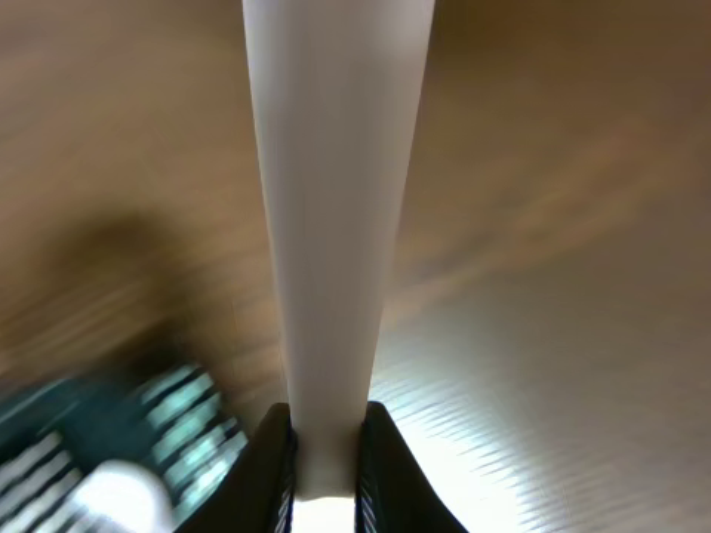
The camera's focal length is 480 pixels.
- How far into the scene is pixel <600, 117>, counting from the camera, in inches? Use a full sentence.
- Pixel <600, 117> appears at a camera distance of 9.0 inches.
- What's the range from the camera to pixel <445, 276>, in inches? Use a full sentence.
- Measured from the camera, pixel <445, 276> is 9.7 inches away.
- Depth to pixel <255, 282>, please. In inches, please. Use a full sentence.
- The distance between the lens and pixel <255, 282> is 10.2 inches.
- delta depth pixel <168, 413> vs pixel <674, 58>, in inches? Use a full sentence.
- The front-to-back separation from pixel <674, 58> back to pixel <168, 413> is 2.1 inches.
- Pixel <123, 168> is how far from pixel <230, 145>, in inches? Use a full sentence.
- Measured point to point, pixel <230, 145> and pixel <123, 168> are 2.5 inches apart.
